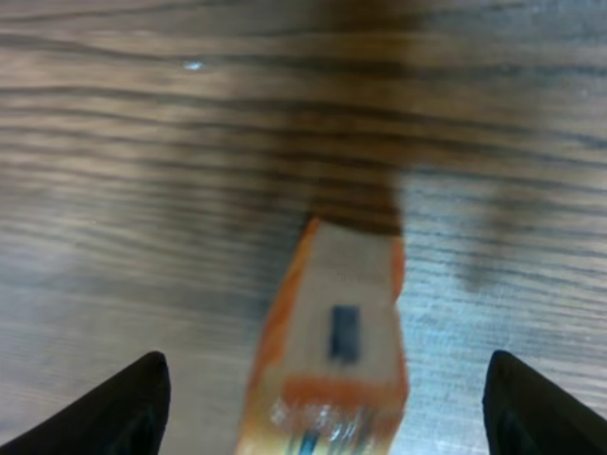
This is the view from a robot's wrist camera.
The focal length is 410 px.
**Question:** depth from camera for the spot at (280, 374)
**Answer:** Roughly 2.7 inches

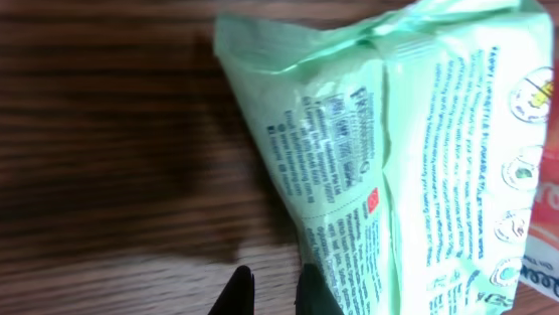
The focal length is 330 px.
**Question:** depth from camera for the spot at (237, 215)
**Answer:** Roughly 3.9 inches

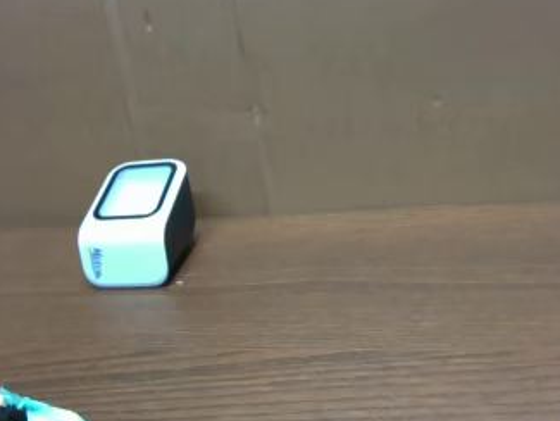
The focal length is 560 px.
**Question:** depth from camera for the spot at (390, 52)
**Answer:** Roughly 22.1 inches

